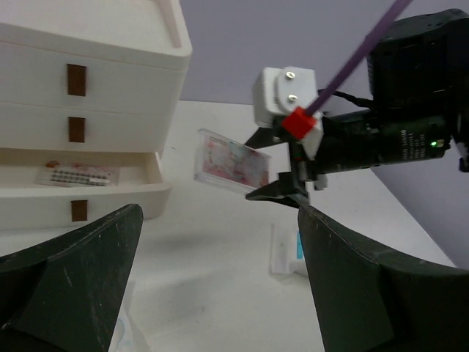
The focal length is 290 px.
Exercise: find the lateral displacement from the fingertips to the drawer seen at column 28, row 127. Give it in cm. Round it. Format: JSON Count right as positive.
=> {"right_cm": -26}
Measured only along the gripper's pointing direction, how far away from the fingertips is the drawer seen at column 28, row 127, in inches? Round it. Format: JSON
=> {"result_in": 8}
